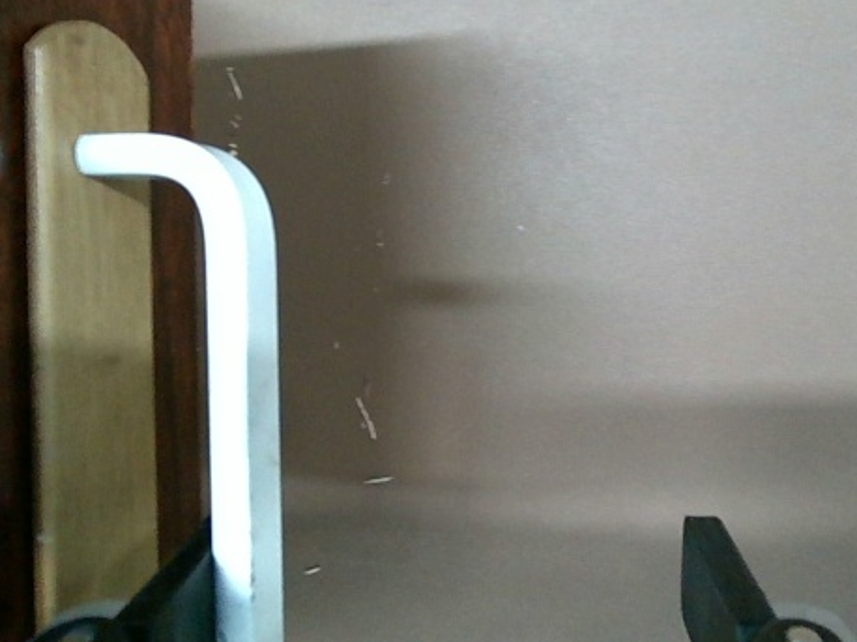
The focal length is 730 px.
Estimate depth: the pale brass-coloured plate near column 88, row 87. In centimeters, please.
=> 14.0 cm
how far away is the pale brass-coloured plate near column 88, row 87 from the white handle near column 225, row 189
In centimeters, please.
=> 4.2 cm
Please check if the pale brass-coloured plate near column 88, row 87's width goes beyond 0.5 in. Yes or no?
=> yes
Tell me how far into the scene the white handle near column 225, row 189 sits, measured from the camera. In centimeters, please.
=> 12.6 cm
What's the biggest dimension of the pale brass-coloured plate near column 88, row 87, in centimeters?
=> 11.1 cm
